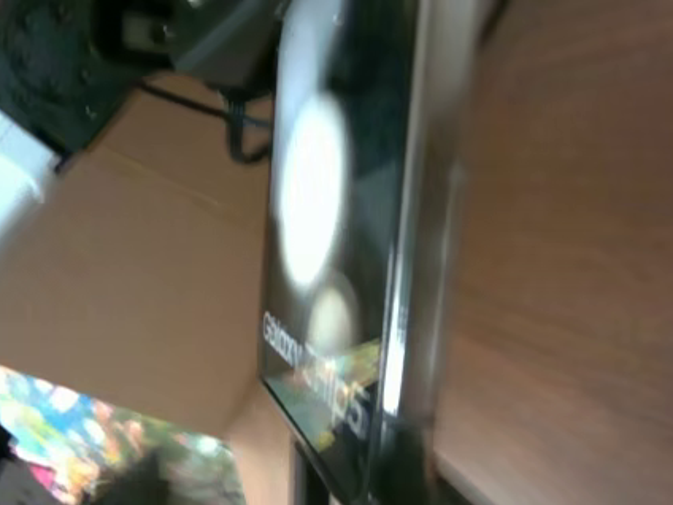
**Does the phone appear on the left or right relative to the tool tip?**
right

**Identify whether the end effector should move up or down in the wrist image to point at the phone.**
up

